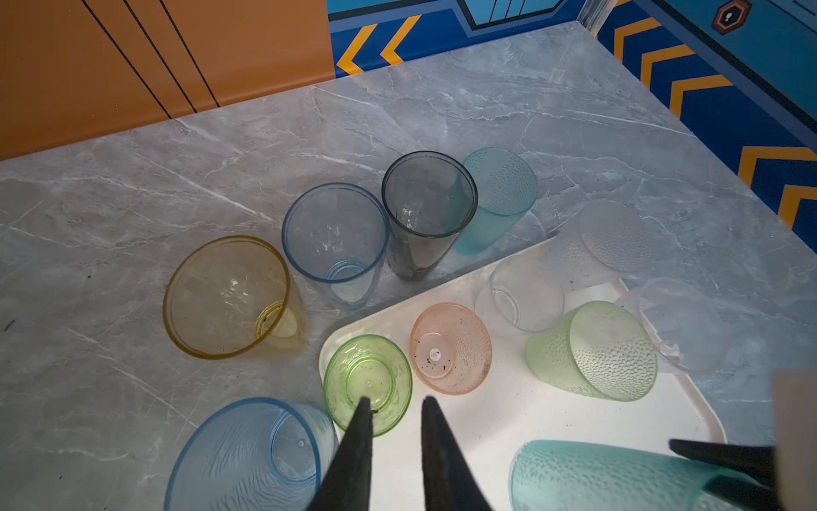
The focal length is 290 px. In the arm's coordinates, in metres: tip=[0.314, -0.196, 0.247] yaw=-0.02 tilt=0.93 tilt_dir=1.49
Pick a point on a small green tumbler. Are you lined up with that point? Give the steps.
Small green tumbler: pixel (367, 380)
Where the gripper would land if it went straight down: (378, 406)
Gap right in the picture ≈ -0.012 m
Gap up in the picture ≈ 0.024 m
Picture right, in the arm's axes = (cos(yaw), sin(yaw)) = (cos(-0.02), sin(-0.02)) = (1.000, -0.020)
Picture up, in the arm's axes = (-sin(yaw), cos(yaw)) = (0.020, 1.000)
Move = gap right * picture right + gap up * picture up = -0.012 * (1.000, -0.020) + 0.024 * (0.020, 1.000) = (-0.012, 0.024) m
New position = tip + move = (0.314, -0.196) + (-0.012, 0.024) = (0.302, -0.172) m
Length of the move = sqrt((-0.012)^2 + 0.024^2) = 0.027 m
Lined up (within 0.02 m)? 0.027 >= 0.02, so no
